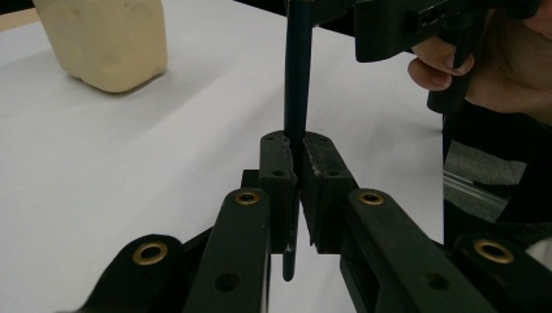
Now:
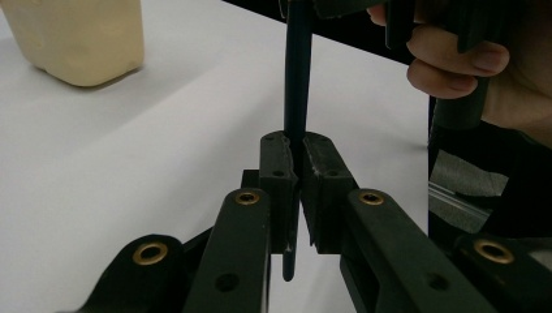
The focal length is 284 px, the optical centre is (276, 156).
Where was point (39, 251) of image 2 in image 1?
[94, 240]
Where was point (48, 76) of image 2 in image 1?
[83, 84]
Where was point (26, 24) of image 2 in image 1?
[65, 38]
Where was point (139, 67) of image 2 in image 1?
[163, 71]
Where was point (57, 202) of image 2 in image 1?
[104, 198]
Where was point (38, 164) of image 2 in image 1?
[84, 165]
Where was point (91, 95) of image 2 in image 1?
[121, 100]
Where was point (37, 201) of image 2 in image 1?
[86, 198]
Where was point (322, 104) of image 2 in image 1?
[336, 100]
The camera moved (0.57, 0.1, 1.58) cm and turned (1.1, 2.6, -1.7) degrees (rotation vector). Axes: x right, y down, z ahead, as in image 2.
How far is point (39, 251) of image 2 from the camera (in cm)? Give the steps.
In image 1: (94, 240)
Lens distortion: small
With the camera's turn undone = (94, 240) rotated by (-1.1, -2.6, 1.7) degrees = (71, 243)
Disparity in x = 71 − 39 = 32 px
Pixels from centre = 71 − 276 = -205 px
Depth = (focal length × move right − pixels from centre × move ahead) / disparity = (284 × 0.57 − (-205) × 1.58) / 32 = (161.88 − (-323.9)) / 32 = 485.78 / 32 = 15.2 cm
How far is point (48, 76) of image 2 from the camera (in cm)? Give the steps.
In image 1: (83, 84)
Lens distortion: small
With the camera's turn undone = (83, 84) rotated by (-1.1, -2.6, 1.7) degrees = (67, 81)
Disparity in x = 67 − 48 = 19 px
Pixels from centre = 67 − 276 = -209 px
Depth = (focal length × move right − pixels from centre × move ahead) / disparity = (284 × 0.57 − (-209) × 1.58) / 19 = (161.88 − (-330.22)) / 19 = 492.1 / 19 = 25.9 cm
